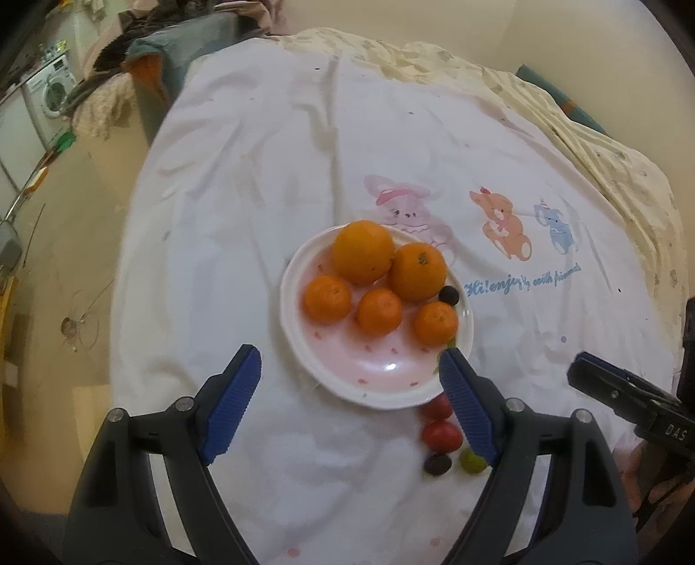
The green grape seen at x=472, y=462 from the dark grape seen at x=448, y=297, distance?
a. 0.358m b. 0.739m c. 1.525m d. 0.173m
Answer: d. 0.173m
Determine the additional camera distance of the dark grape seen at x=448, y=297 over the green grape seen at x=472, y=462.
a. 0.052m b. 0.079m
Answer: b. 0.079m
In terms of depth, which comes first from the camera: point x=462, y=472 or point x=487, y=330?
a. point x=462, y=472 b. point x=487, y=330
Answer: a. point x=462, y=472
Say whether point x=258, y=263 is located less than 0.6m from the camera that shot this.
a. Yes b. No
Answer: a. Yes
